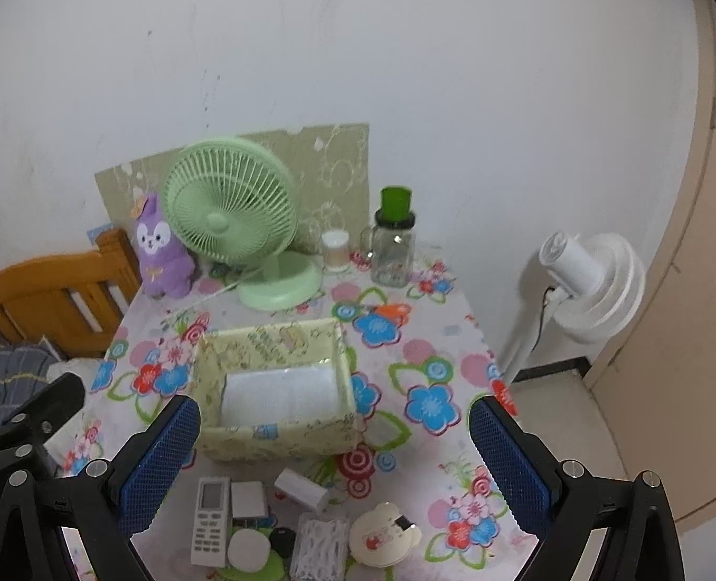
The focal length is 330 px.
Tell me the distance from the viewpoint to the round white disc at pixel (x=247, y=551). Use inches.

Close to 10.0 in.

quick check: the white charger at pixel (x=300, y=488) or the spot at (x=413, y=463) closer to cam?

It's the white charger at pixel (x=300, y=488).

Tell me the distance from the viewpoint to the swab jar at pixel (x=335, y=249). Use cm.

63.4 cm or so.

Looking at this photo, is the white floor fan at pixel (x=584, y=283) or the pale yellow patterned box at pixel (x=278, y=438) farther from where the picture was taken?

the white floor fan

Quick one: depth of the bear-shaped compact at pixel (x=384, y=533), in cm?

Approximately 29.1 cm.

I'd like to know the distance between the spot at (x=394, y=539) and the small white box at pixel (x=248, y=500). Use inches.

It comes to 6.9 in.

